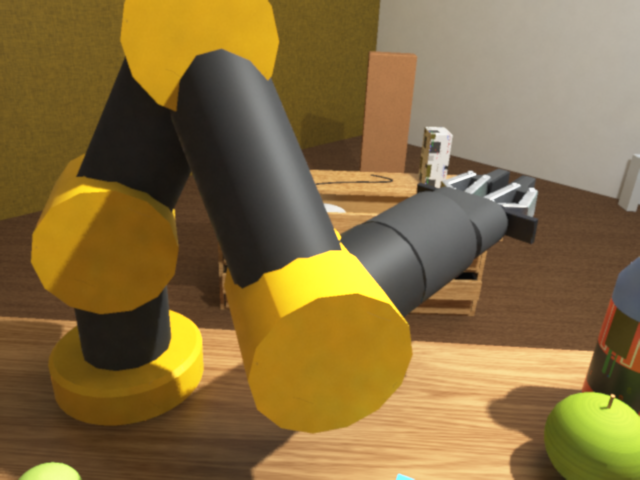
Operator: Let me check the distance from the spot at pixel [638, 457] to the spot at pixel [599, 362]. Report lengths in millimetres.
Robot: 86 millimeters
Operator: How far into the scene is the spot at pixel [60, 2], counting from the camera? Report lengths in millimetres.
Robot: 2220 millimeters
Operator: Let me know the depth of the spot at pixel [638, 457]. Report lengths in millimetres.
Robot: 340 millimeters
